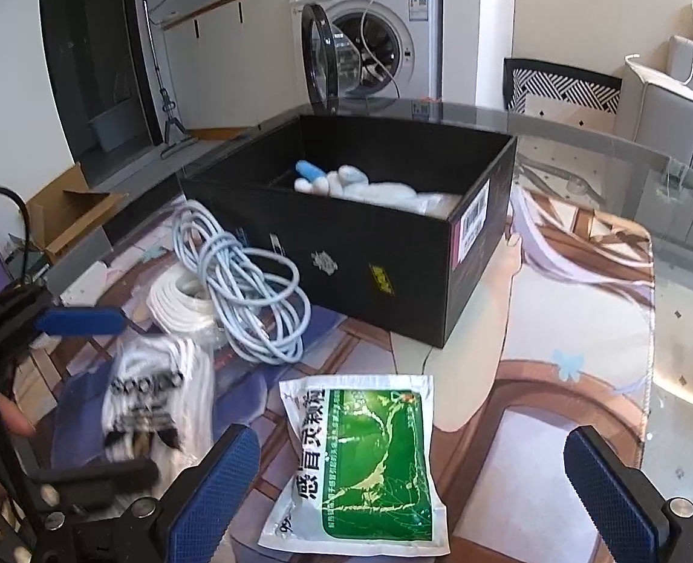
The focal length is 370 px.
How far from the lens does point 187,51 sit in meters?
1.784

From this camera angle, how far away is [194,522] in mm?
66

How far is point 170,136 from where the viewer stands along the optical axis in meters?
2.155

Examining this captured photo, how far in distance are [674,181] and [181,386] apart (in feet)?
1.857

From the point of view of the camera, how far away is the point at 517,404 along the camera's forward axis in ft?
0.482

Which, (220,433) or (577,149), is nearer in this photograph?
(220,433)

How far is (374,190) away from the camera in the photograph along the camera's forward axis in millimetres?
260

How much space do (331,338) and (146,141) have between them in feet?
9.424

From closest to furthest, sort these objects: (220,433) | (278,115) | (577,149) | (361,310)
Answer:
(220,433)
(361,310)
(577,149)
(278,115)

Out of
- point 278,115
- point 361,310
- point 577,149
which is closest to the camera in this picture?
point 361,310

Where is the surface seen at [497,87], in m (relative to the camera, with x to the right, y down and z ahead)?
(0.590, -0.840, 1.322)

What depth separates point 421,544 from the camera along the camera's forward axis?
0.106 m

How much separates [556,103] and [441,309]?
5.601 ft

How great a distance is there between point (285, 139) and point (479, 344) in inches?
8.39

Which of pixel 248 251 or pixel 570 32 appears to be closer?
pixel 248 251

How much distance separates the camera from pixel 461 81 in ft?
3.689

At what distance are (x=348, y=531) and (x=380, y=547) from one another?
1.3 cm

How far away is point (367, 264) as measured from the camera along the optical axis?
0.557 feet

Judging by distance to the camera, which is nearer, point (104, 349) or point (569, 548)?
point (569, 548)

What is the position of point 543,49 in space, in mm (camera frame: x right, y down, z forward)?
(806, -1085, 1260)

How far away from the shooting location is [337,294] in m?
0.197

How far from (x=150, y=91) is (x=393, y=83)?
167.2cm

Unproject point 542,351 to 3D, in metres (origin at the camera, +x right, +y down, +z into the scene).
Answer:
(0.098, 0.034, 0.166)
